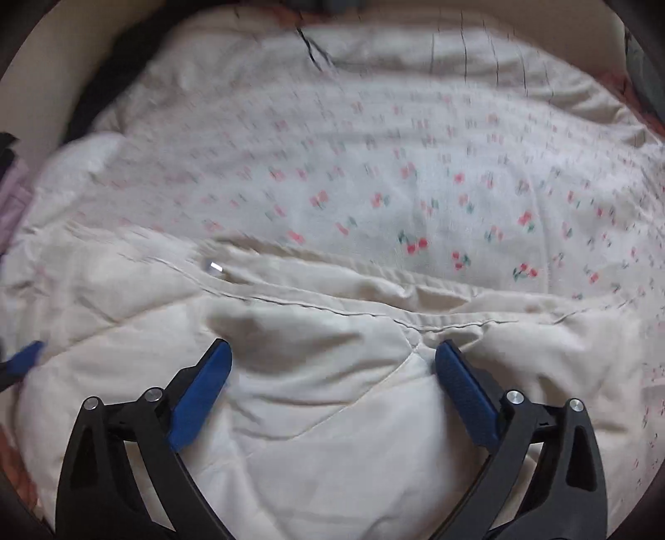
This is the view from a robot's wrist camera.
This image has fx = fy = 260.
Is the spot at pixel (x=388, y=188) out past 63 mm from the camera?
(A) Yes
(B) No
A
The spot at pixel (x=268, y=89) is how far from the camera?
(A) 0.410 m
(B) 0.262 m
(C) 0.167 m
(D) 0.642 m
B
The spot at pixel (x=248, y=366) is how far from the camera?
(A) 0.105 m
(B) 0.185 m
A
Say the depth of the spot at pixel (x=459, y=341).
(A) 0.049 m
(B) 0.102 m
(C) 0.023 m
B
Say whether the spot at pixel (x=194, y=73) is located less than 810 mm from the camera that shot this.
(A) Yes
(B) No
A
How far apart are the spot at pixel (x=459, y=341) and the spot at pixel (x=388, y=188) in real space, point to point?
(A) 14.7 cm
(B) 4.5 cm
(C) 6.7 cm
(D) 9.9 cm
D
